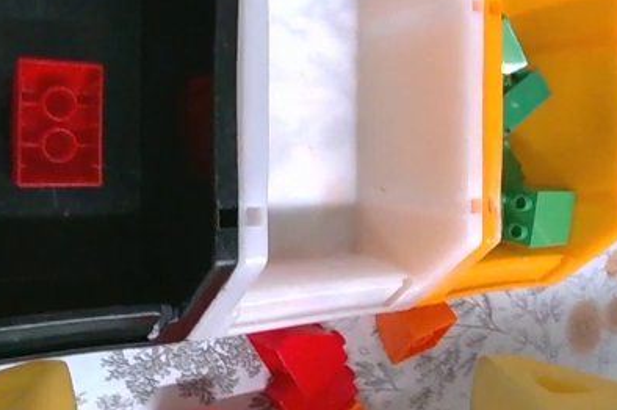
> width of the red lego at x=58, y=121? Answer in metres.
0.033
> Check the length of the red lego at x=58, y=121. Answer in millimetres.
49
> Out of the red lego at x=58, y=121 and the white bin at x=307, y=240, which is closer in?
red lego
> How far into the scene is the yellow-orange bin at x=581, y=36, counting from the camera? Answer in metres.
0.344
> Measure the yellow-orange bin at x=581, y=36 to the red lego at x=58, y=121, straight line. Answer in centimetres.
28.7
